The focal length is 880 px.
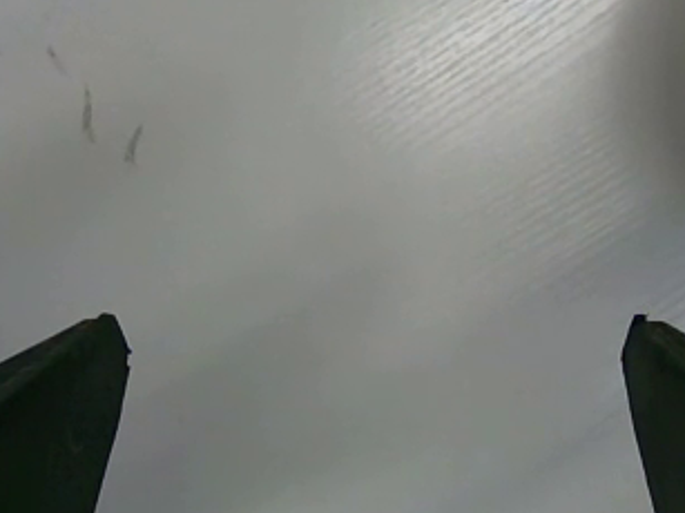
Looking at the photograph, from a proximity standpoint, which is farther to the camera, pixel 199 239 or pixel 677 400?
pixel 199 239

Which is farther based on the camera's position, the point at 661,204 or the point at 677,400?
the point at 661,204

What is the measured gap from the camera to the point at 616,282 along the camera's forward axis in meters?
0.31

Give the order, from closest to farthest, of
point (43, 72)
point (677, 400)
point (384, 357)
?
point (677, 400) < point (43, 72) < point (384, 357)

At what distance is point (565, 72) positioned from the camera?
297 millimetres

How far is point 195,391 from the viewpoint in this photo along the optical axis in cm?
30.7

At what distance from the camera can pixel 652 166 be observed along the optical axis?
11.97 inches

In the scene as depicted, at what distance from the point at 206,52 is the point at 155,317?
0.09 metres

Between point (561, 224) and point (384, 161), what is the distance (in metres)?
0.07

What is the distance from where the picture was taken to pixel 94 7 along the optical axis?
0.940ft

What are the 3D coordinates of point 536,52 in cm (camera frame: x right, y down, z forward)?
(6.7, -7.1, 29.6)

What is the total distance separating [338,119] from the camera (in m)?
0.30

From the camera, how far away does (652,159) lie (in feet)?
1.00

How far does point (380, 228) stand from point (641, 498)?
143 millimetres

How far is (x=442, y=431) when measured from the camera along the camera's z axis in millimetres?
314

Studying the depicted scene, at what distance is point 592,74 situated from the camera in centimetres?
29.8

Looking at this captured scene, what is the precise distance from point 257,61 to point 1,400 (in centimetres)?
20.0

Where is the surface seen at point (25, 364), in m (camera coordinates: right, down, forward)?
(-0.043, 0.015, 0.124)

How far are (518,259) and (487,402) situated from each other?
0.173 feet

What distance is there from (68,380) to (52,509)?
1.8cm

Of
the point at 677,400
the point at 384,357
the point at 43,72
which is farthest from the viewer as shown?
the point at 384,357

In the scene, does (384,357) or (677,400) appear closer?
(677,400)

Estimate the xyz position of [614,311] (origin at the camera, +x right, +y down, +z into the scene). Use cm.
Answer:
(9.9, 2.0, 31.1)
